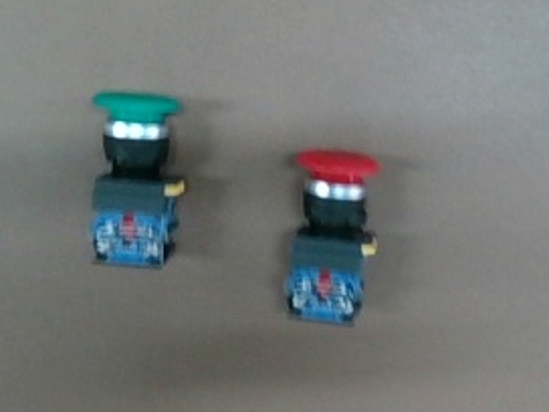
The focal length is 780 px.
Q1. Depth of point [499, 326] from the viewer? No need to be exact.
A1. around 38 cm

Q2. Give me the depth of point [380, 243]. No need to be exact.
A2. around 39 cm

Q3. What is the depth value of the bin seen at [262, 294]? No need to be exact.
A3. I can't spot any bin.

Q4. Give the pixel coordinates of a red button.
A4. [332, 237]

